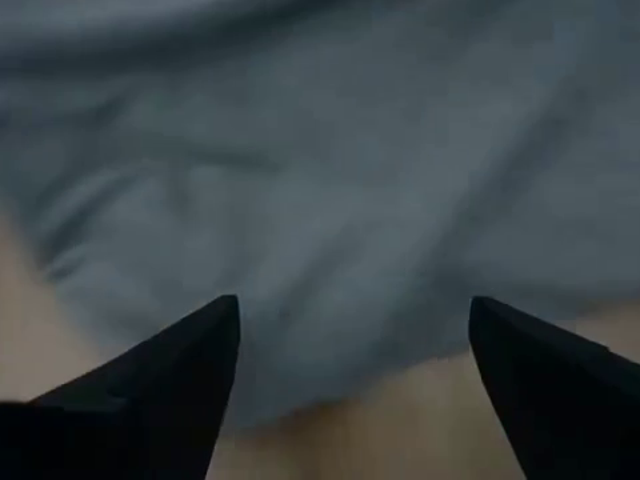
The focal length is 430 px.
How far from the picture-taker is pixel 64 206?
19.3cm

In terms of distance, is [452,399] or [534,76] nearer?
[452,399]

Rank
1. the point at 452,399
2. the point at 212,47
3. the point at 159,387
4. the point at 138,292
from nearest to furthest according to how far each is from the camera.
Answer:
the point at 159,387
the point at 452,399
the point at 138,292
the point at 212,47

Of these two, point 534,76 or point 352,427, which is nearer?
point 352,427

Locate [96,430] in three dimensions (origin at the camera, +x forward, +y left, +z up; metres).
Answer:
(0.050, 0.026, -0.022)

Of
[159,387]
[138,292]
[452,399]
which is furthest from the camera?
[138,292]

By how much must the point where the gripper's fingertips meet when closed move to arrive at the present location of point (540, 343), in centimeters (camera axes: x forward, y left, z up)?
(-3.0, -3.0, 0.1)

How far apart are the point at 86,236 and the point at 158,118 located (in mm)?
65

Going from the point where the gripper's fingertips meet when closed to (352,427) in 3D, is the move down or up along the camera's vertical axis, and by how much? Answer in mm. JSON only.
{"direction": "down", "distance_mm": 42}

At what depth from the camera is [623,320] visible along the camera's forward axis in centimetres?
14.2

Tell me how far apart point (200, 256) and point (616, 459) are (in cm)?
14.9

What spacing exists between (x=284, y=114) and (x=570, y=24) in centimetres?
13.5

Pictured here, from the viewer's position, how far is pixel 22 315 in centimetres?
17.7

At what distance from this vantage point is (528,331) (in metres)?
0.084

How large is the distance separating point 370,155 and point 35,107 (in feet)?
0.557

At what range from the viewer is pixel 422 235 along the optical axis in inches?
6.50

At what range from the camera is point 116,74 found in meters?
0.217

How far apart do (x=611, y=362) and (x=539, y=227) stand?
99mm

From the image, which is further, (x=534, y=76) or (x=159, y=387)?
(x=534, y=76)

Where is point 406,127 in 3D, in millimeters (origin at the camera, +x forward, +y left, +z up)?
(187, -37, 49)

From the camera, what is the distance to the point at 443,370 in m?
0.144

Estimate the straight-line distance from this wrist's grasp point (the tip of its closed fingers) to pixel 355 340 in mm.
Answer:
46

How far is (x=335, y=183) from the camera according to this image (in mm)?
181

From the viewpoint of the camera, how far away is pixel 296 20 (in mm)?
214

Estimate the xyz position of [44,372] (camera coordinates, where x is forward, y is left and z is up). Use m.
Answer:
(0.164, 0.106, -0.051)

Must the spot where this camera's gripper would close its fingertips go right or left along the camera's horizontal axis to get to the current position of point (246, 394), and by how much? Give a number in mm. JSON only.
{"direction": "left", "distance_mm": 37}

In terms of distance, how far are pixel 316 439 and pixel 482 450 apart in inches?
2.06
